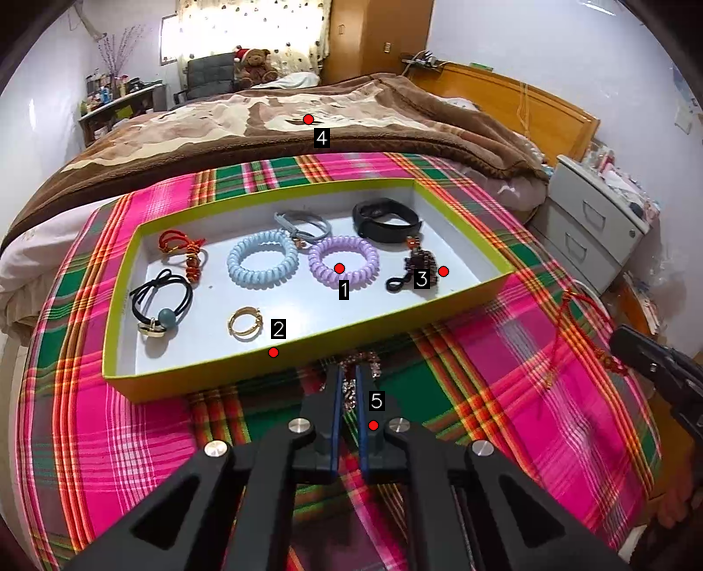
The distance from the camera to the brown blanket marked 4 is thirty-one inches.
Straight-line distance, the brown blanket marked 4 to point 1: thirty-four inches.
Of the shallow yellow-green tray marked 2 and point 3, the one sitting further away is point 3.
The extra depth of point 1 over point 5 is five inches.
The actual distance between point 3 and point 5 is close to seven inches.
